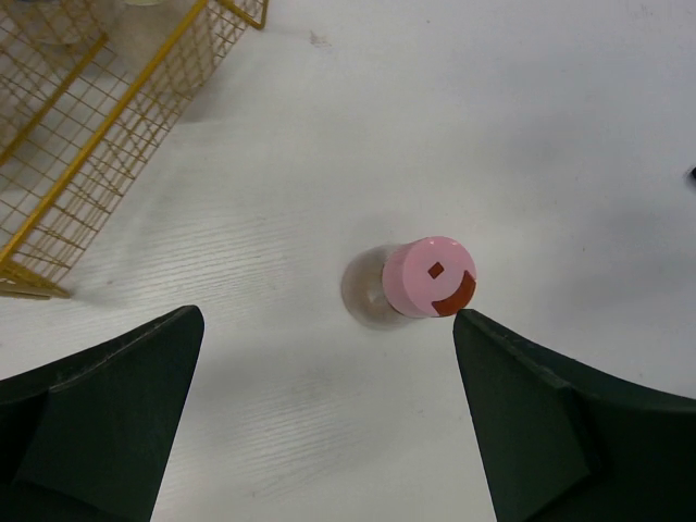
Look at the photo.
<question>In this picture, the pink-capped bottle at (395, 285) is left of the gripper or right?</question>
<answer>Right</answer>
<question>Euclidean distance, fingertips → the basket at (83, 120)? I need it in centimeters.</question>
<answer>About 26 cm</answer>
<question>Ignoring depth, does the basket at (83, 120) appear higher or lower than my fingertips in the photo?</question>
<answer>Higher</answer>
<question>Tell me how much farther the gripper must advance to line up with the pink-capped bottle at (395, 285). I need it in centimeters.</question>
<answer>About 7 cm</answer>
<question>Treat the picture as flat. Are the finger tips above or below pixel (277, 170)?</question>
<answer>Below</answer>
